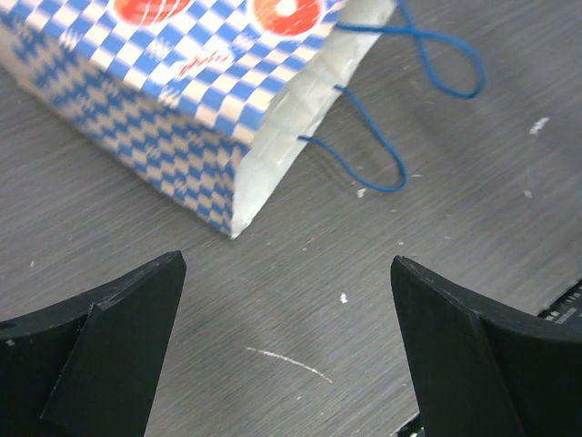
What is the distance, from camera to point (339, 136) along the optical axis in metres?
0.38

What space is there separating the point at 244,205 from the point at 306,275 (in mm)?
86

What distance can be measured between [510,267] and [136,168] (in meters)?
0.36

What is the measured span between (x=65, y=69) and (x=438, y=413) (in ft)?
0.88

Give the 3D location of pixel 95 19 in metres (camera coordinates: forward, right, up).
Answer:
(0.204, -0.113, 0.116)

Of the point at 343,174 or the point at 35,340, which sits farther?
the point at 343,174

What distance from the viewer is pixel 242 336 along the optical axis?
307 mm

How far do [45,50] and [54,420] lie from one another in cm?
23.1

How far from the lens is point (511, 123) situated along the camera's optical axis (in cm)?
40.4

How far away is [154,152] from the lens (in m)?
0.26

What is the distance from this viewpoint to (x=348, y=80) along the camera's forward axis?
394mm

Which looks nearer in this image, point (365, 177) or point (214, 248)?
point (214, 248)

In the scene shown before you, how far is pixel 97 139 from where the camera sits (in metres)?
0.28

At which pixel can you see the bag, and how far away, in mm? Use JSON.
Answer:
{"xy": [164, 99], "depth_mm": 199}

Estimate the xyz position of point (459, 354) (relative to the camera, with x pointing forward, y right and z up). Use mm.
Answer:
(89, 42, -34)

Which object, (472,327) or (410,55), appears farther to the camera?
(410,55)

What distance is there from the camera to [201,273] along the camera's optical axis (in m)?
0.32

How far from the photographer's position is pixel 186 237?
327mm
